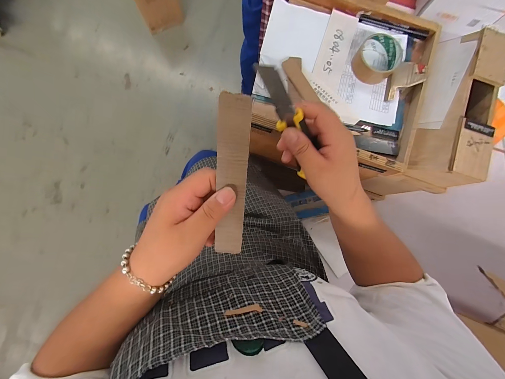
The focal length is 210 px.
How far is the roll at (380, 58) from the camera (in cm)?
44.3
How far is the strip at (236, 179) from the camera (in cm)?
20.1
